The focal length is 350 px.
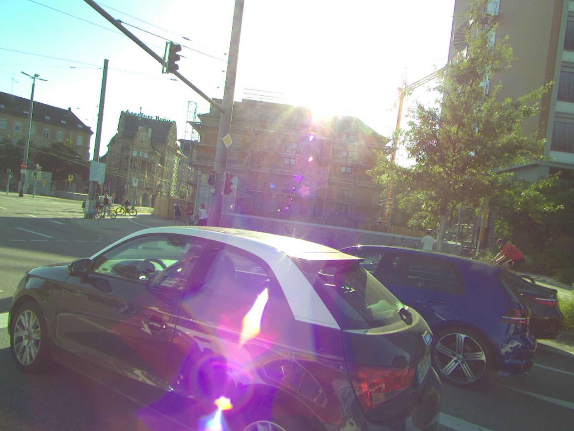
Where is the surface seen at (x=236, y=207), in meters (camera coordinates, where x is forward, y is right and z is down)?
(29.20, -4.19, -0.63)

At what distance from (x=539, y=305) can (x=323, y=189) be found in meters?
32.7

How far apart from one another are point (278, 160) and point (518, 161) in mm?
29099

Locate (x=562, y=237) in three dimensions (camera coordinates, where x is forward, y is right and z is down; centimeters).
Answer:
(2773, 2133, 168)

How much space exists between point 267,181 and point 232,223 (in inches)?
662

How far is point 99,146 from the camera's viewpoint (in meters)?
23.9

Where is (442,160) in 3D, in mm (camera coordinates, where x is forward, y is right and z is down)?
(9049, 3933, -1340)

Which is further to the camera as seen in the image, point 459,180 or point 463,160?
point 459,180

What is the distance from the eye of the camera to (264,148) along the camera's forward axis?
3750cm

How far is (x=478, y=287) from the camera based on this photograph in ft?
13.5

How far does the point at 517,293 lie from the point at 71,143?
289 feet

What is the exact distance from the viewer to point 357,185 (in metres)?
37.2

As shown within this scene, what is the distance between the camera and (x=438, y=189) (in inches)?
352

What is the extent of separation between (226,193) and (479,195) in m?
8.52

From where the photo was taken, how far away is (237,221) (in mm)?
21139

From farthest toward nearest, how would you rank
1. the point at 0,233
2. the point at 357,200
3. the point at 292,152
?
1. the point at 292,152
2. the point at 357,200
3. the point at 0,233

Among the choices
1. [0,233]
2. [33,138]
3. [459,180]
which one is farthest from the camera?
[33,138]

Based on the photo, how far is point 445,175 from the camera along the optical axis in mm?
10168

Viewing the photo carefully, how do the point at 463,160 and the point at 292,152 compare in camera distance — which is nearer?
the point at 463,160

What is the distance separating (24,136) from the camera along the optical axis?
76004 millimetres

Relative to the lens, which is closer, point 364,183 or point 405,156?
point 405,156

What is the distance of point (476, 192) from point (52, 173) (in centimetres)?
8437

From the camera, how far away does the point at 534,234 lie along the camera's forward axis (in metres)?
24.5
